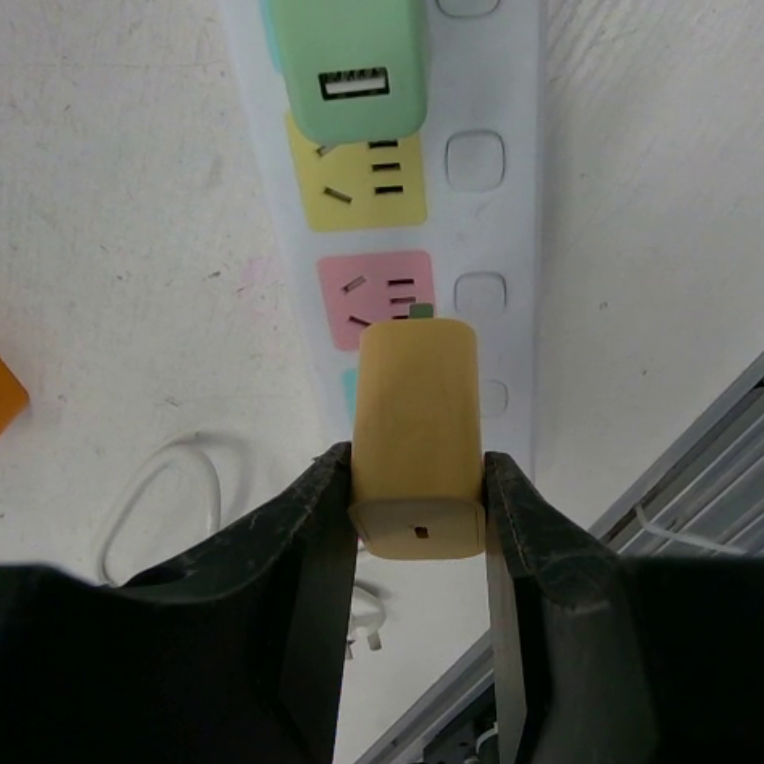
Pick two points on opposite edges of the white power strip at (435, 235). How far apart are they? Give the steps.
Actual span ≈ 7.5 cm
Opposite edges: (279, 235), (537, 235)
Span in pixels = 537 - 279 = 258 px
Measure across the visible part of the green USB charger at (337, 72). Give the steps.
Actual span ≈ 2.5 cm
Opposite edges: (284, 72), (424, 72)
Span in pixels = 424 - 284 = 140 px
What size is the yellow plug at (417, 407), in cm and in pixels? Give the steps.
Actual span ≈ 5.4 cm
Opposite edges: (417, 319), (417, 558)
Span in pixels = 558 - 319 = 239 px
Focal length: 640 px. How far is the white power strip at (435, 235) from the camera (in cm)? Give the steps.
Distance from the camera = focal length * actual span / span in pixels = 640 * 7.5 / 258 = 18.6 cm
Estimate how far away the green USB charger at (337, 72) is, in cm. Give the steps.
Distance from the camera = focal length * actual span / span in pixels = 640 * 2.5 / 140 = 11.4 cm
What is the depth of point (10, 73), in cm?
18.0
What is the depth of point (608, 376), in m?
0.255
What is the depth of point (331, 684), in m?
0.116
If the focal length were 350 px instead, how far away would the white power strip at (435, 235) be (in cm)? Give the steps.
Distance from the camera = focal length * actual span / span in pixels = 350 * 7.5 / 258 = 10.2 cm
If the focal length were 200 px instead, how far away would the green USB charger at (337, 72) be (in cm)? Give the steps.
Distance from the camera = focal length * actual span / span in pixels = 200 * 2.5 / 140 = 3.6 cm
